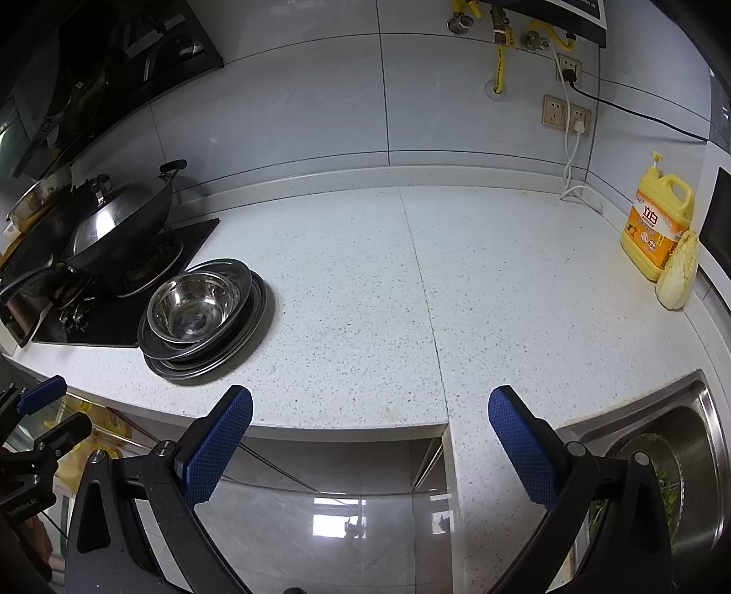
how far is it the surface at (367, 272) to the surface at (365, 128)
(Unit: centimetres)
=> Around 38.2 cm
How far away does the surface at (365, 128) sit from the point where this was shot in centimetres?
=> Around 54.6 cm
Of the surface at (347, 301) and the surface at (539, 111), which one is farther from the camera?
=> The surface at (539, 111)
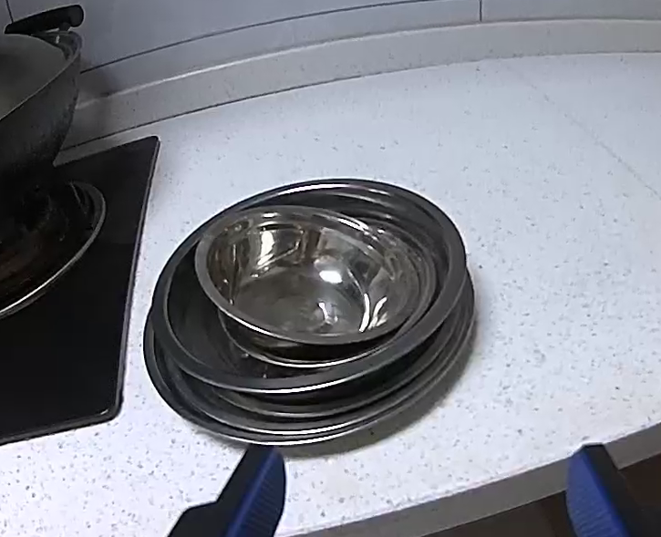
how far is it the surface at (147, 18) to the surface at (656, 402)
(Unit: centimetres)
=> Around 65.9 cm
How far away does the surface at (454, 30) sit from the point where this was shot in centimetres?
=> Around 67.6 cm
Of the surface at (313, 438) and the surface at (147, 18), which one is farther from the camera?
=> The surface at (147, 18)
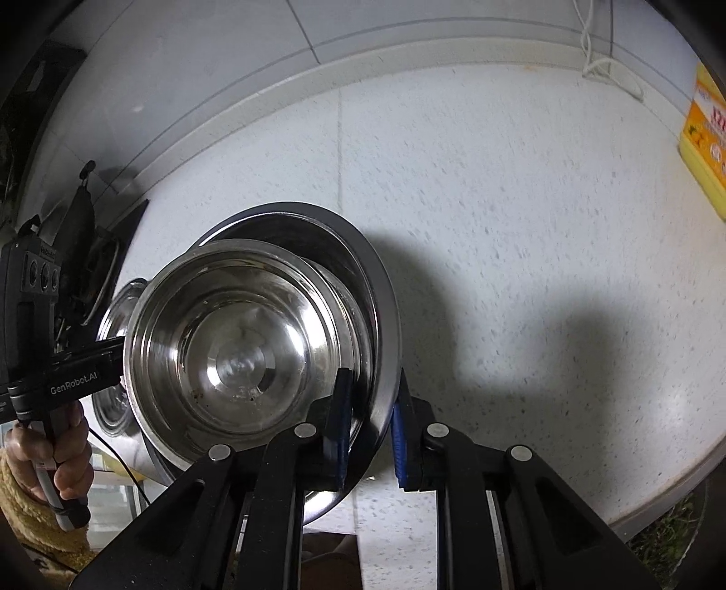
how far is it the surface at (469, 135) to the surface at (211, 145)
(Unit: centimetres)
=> Around 46.9 cm
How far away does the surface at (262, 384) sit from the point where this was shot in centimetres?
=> Around 13.8 cm
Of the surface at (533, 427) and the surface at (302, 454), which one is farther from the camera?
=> The surface at (533, 427)
